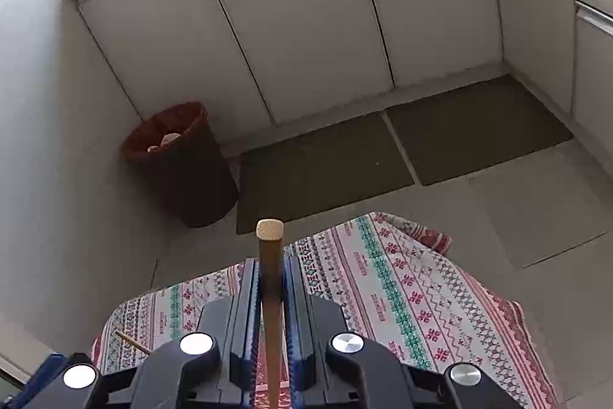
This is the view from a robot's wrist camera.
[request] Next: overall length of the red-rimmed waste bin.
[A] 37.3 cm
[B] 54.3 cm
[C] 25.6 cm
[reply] A
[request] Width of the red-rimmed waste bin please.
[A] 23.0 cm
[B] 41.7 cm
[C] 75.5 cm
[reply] A
